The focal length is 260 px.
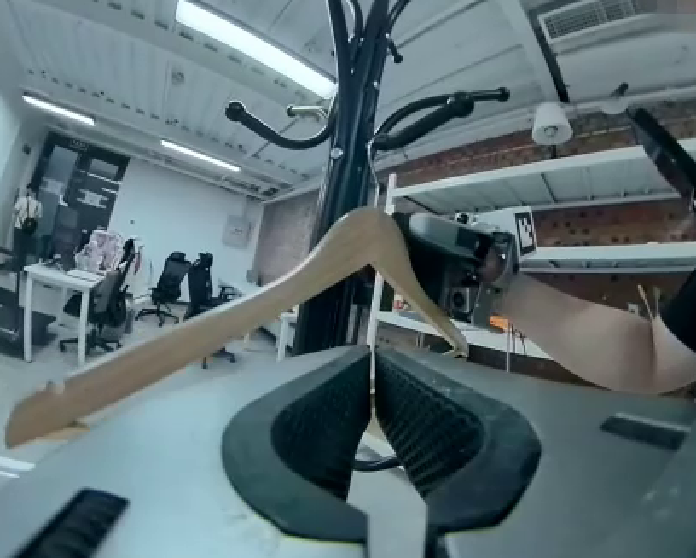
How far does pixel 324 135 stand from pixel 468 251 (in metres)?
0.199

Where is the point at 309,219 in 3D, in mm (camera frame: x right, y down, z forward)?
(-599, -905, 3868)

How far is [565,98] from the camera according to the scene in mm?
1245

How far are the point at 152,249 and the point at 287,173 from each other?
2.948 m

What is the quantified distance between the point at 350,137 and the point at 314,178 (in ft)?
13.559

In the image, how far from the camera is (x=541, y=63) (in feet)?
3.267

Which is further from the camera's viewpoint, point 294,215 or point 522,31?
point 294,215

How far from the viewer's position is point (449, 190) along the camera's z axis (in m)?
1.469

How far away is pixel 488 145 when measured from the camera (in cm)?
180.3

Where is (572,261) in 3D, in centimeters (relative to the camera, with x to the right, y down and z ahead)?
(131.4, -4.3, 121.5)

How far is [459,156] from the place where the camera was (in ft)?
6.636

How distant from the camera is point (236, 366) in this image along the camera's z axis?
2869mm

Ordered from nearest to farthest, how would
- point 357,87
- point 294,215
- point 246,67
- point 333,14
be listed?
point 333,14
point 357,87
point 246,67
point 294,215

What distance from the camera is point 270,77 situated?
189.0cm

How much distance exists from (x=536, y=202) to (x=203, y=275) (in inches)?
129.57

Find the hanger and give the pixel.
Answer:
[212,338]

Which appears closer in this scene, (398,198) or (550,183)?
(550,183)

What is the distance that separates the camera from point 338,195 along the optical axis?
0.772 ft
